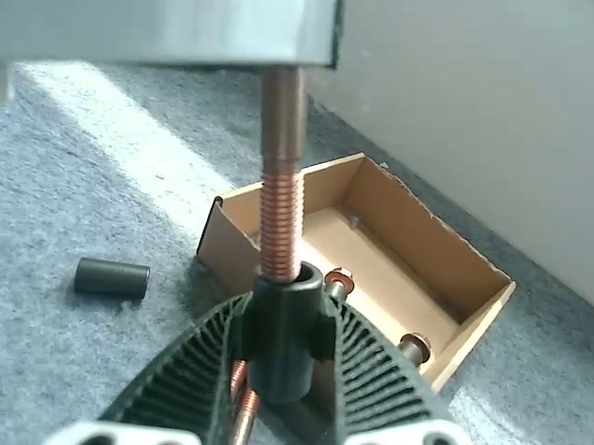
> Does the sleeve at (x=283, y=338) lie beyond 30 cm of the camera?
No.
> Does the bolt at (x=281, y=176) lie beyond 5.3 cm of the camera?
Yes.
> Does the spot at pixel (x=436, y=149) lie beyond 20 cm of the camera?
Yes.
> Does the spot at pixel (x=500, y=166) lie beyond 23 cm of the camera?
Yes.
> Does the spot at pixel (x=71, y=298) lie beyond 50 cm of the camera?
No.
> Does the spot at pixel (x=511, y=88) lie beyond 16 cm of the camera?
Yes.
